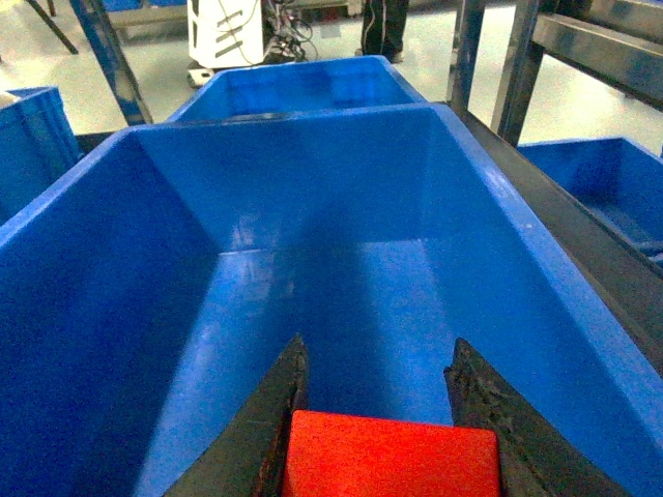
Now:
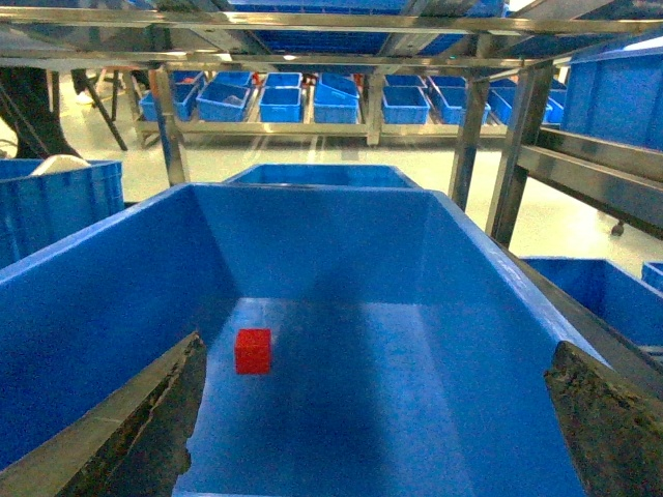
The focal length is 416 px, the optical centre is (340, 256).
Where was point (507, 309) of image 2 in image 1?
[556, 319]
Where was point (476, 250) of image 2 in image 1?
[503, 213]
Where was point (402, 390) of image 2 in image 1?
[412, 363]
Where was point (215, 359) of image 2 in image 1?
[203, 341]
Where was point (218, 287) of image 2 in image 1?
[193, 244]
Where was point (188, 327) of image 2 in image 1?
[164, 302]
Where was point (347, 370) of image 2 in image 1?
[350, 339]
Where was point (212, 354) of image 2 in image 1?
[196, 336]
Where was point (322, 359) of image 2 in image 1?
[321, 328]
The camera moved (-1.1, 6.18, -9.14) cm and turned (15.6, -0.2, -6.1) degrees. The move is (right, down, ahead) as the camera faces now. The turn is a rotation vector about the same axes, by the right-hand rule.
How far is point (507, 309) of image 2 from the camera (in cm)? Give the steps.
In image 1: (556, 319)
Lens distortion: small
With the camera's turn undone = (556, 319) rotated by (-15.6, 0.2, 6.1) degrees = (563, 469)
Disparity in y = 469 − 309 = 160 px
Pixels from centre = 469 − 256 = 213 px
Depth = (focal length × move down − pixels from centre × move ahead) / disparity = (416 × 6.18 − 213 × (-9.14)) / 160 = (2570.88 − (-1946.82)) / 160 = 4517.7 / 160 = 28.2 cm
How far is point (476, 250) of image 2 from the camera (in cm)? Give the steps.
In image 1: (503, 213)
Lens distortion: small
With the camera's turn undone = (503, 213) rotated by (-15.6, 0.2, 6.1) degrees = (505, 345)
Disparity in y = 345 − 250 = 95 px
Pixels from centre = 345 − 256 = 89 px
Depth = (focal length × move down − pixels from centre × move ahead) / disparity = (416 × 6.18 − 89 × (-9.14)) / 95 = (2570.88 − (-813.46)) / 95 = 3384.34 / 95 = 35.6 cm
